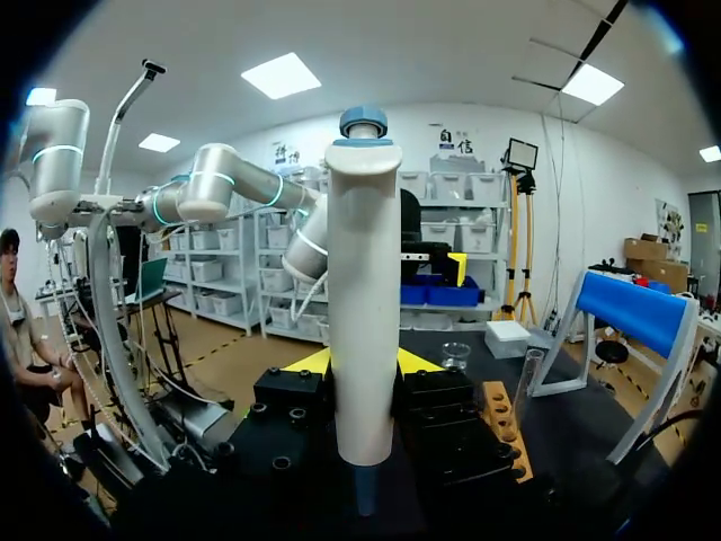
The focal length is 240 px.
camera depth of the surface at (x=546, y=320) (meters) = 2.0
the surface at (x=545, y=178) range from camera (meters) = 1.9
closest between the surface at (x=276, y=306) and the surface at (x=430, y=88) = surface at (x=430, y=88)
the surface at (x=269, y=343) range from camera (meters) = 2.2
